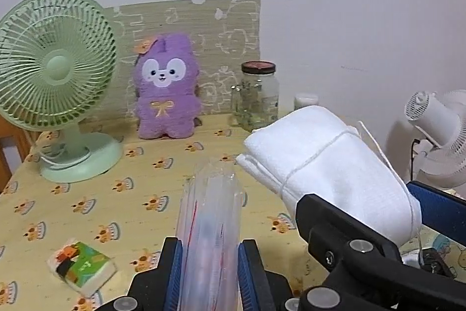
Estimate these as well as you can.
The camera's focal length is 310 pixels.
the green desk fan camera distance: 36 centimetres
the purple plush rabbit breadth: 12 centimetres
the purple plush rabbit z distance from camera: 60 centimetres
